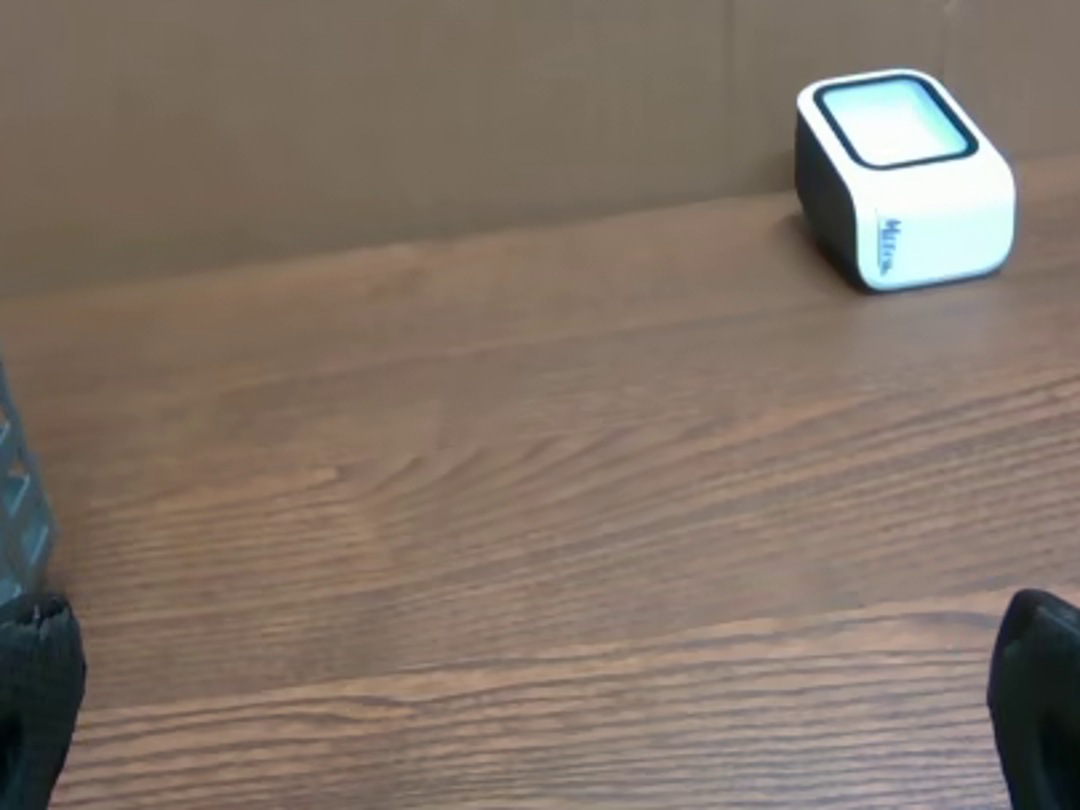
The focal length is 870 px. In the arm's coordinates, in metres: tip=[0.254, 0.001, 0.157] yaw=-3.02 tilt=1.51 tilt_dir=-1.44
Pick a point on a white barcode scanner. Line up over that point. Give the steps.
White barcode scanner: at (905, 179)
Going straight down, the gripper lands: below the picture
Error right in the picture ≈ 0.198 m
Error up in the picture ≈ 0.381 m
Picture right, in the arm's axes = (cos(yaw), sin(yaw)) = (cos(-3.02), sin(-3.02)) = (-0.993, -0.121)
Picture up, in the arm's axes = (-sin(yaw), cos(yaw)) = (0.121, -0.993)
Move = error right × picture right + error up × picture up = 0.198 × (-0.993, -0.121) + 0.381 × (0.121, -0.993) = (-0.151, -0.402) m
Target = tip + move = (0.254, 0.001) + (-0.151, -0.402) = (0.103, -0.401) m
Distance to move = √((-0.151)² + (-0.402)²) = 0.429 m
Lined up already (within 0.02 m)? 0.429 ≥ 0.02, so no
